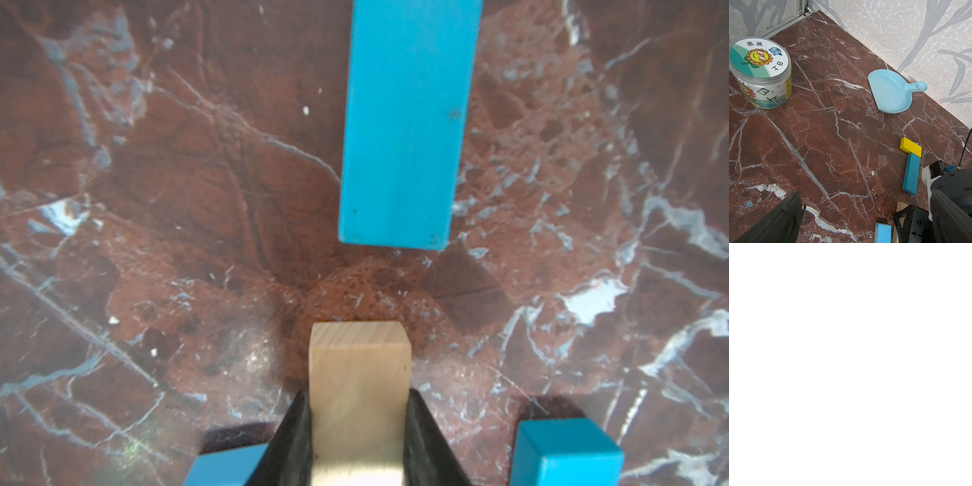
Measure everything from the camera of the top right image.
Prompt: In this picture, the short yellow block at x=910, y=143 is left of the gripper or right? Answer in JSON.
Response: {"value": "right"}

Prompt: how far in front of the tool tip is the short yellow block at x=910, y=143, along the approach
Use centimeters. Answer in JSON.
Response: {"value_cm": 24.2}

